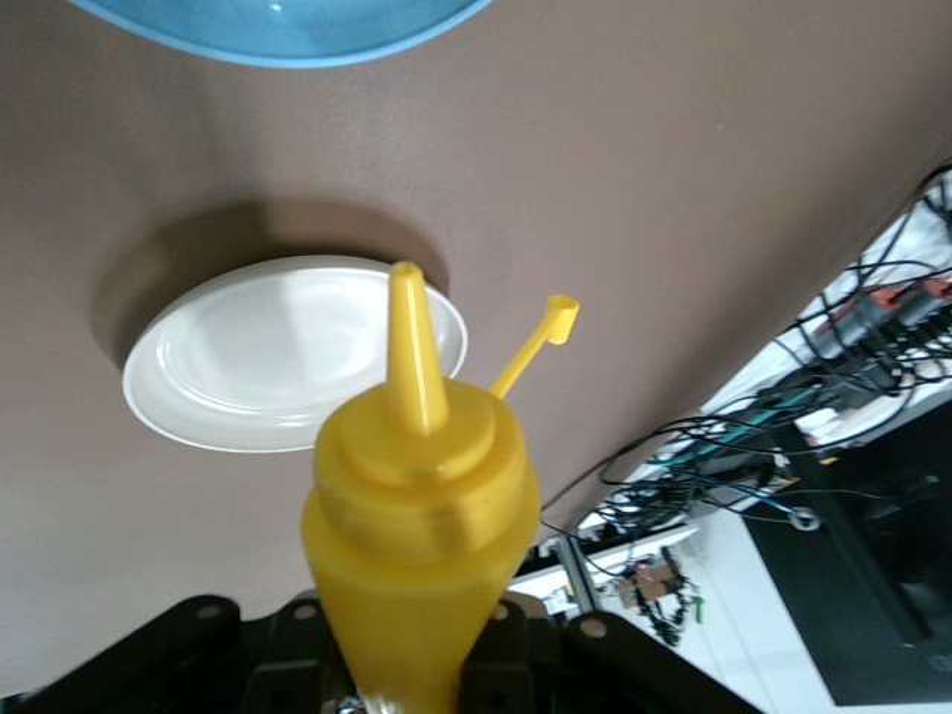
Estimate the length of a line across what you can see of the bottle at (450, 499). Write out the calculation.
Actual span: about 4.1 cm
Opposite edges: (314, 474), (539, 516)
Span in pixels = sqrt((539 - 314)^2 + (516 - 474)^2) = 229 px
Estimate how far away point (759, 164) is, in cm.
35.8
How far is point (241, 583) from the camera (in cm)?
80.0
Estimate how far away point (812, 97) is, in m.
0.32
